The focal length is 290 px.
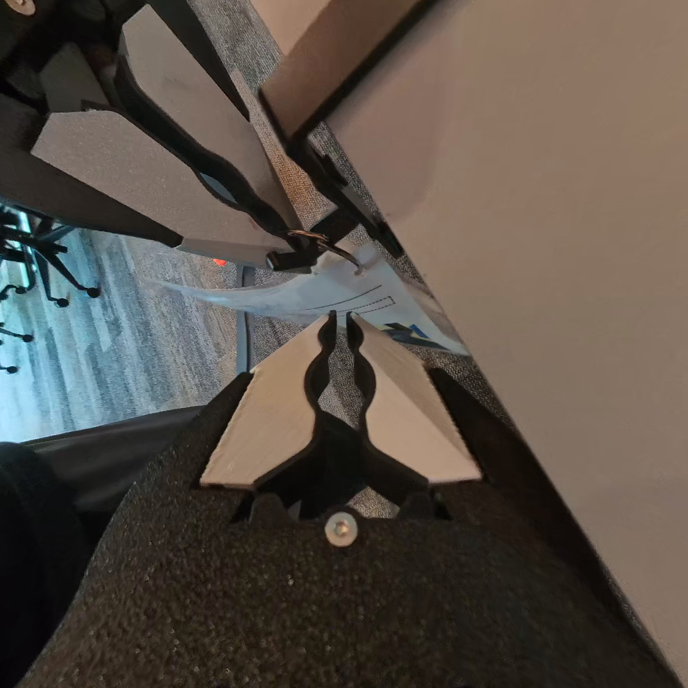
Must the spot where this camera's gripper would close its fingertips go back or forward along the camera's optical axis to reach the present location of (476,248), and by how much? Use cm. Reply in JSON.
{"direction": "back", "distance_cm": 10.1}

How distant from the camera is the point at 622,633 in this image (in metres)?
0.044

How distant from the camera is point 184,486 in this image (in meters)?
0.062

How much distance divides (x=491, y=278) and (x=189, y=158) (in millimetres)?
123

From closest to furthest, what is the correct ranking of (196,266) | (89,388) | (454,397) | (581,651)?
1. (581,651)
2. (454,397)
3. (196,266)
4. (89,388)

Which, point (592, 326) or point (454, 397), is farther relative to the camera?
point (454, 397)

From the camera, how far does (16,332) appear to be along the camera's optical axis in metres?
2.227

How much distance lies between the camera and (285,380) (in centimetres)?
9.2

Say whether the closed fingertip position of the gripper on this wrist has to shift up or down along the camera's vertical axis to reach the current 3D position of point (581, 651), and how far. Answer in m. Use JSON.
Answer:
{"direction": "down", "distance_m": 0.056}

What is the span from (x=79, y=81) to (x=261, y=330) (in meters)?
1.051

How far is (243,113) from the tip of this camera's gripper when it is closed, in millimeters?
95

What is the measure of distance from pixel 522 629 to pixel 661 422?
35 mm

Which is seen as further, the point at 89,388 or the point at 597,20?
the point at 89,388

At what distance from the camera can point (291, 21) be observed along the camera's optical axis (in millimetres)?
70

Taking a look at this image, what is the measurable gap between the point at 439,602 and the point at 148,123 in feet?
0.512

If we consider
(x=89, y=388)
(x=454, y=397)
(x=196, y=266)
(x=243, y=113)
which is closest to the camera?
(x=454, y=397)

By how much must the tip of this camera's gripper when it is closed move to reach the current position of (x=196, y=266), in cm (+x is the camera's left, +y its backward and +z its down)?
(66.2, -114.1, -33.2)

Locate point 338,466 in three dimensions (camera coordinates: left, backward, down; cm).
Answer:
(1.1, -52.5, 22.2)

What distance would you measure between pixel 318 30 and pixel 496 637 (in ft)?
0.377

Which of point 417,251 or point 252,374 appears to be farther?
point 252,374

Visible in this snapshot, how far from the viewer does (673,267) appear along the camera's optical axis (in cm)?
4.0

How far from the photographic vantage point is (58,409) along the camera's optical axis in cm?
190.6

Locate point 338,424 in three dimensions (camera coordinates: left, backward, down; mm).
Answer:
(11, -623, 174)

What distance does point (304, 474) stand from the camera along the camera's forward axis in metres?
0.070

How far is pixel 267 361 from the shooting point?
0.329ft

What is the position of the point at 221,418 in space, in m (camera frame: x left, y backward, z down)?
(0.033, -0.078, 0.020)

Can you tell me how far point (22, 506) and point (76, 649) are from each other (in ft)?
0.585
